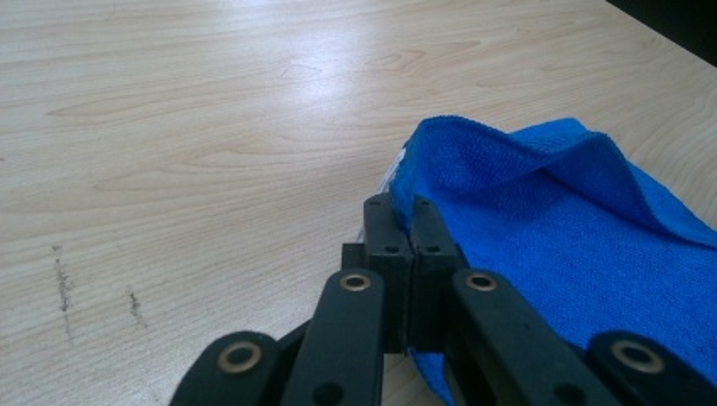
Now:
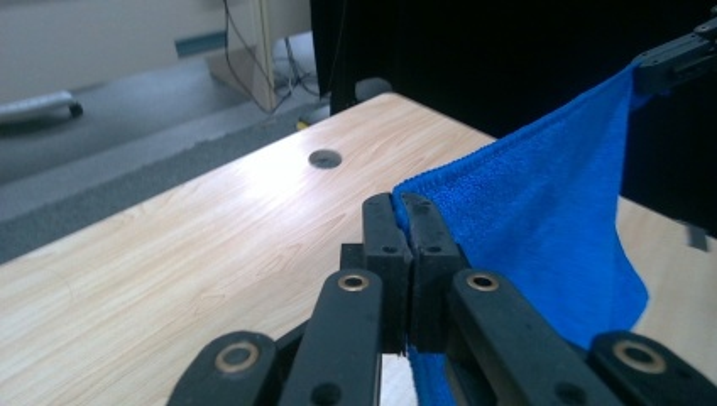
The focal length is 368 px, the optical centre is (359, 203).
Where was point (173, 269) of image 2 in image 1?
[255, 24]
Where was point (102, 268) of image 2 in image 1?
out of view
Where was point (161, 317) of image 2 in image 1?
[234, 65]
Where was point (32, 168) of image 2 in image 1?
out of view
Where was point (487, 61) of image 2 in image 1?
out of view
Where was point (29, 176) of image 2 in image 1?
out of view
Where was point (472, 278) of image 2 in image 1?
on the gripper
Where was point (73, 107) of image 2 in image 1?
out of view
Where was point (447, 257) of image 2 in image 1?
on the gripper
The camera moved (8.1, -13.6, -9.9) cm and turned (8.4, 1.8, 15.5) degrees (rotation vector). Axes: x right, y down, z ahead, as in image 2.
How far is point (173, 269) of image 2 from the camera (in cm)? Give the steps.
In image 1: (255, 24)
Lens distortion: small
Corrected for the turn = (255, 24) rotated by (-8.4, -1.8, -15.5) degrees = (213, 118)
Disparity in y = 118 - 269 = -151 px
Pixels from centre = 118 - 203 = -85 px
Depth = (focal length · move down - pixels from centre · move ahead) / disparity = (368 · (-13.6) - (-85) · (-9.9)) / (-151) = (-5004.8 - 841.5) / (-151) = -5846.3 / (-151) = 38.7 cm
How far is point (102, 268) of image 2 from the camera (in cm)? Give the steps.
In image 1: out of view, so can't triangulate
Estimated depth ≈ 37.9 cm
